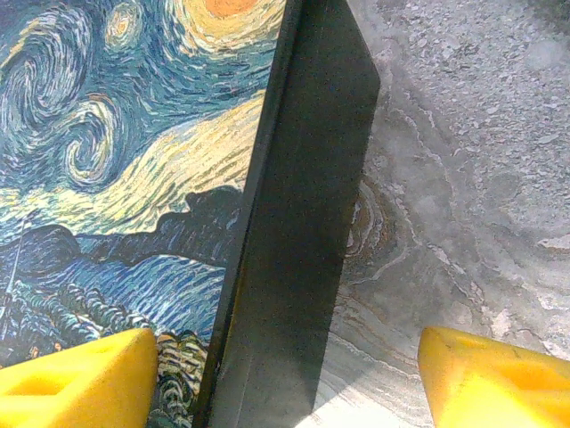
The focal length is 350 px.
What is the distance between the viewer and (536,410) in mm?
55

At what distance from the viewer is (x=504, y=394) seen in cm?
6.0

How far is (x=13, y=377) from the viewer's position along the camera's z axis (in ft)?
0.221

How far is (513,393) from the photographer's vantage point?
60 millimetres

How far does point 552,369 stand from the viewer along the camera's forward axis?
0.221 ft

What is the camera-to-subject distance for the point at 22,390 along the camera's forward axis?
0.214 ft

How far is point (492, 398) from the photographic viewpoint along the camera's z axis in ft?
0.206

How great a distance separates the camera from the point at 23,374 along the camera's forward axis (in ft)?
0.225

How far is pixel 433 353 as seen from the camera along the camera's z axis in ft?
0.279
